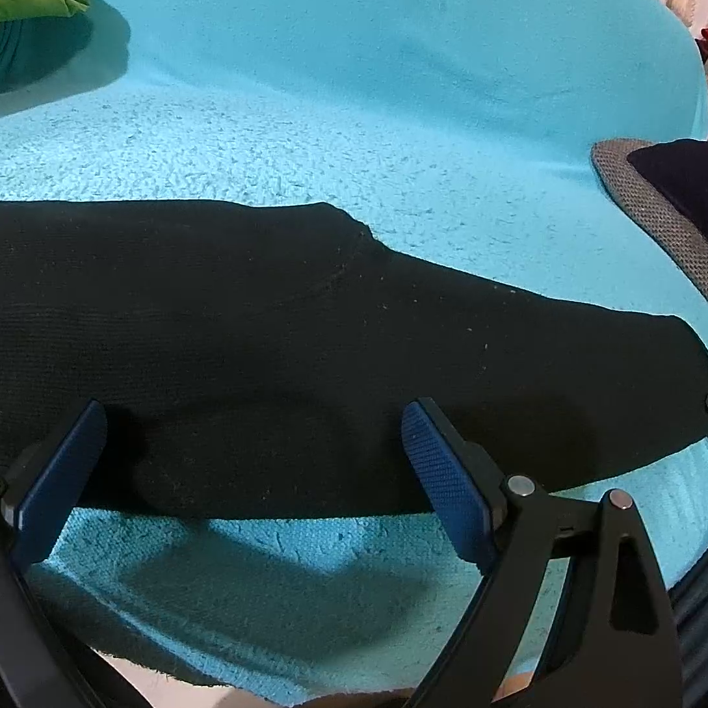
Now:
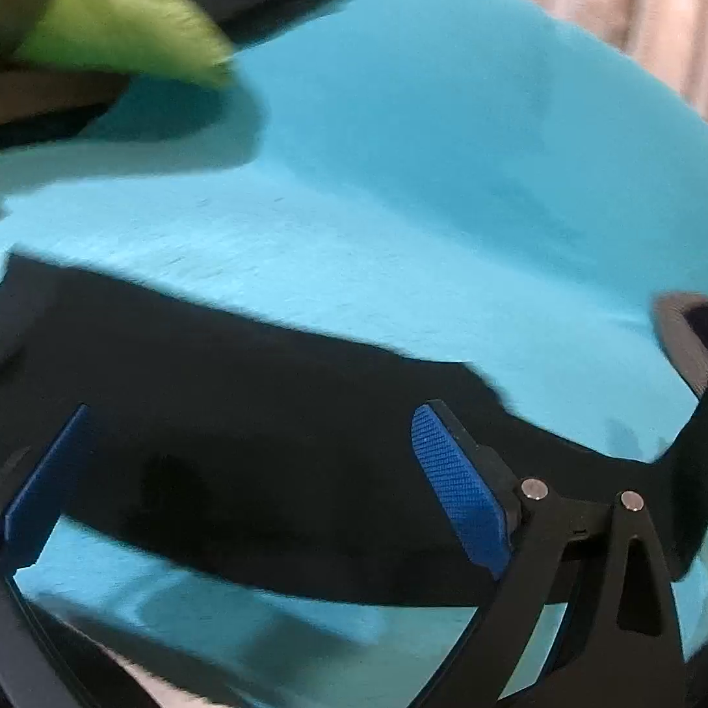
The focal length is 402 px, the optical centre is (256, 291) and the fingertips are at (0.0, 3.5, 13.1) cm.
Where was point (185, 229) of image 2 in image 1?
[35, 147]
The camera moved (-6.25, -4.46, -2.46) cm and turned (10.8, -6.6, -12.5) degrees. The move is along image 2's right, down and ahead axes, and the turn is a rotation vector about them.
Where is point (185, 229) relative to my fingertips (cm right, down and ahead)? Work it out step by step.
Match in image 1: (35, 147)
Lens distortion: too large to triangulate
Estimated depth ~ 35.9 cm
Right of the camera ~ -6.4 cm
Down from the camera ~ -5.7 cm
From the fingertips = (right, down, depth) - fingertips = (-6.4, -5.7, 35.9) - (0.0, 3.5, 13.1) = (-6.4, -9.2, 22.8) cm
Between the fingers? no
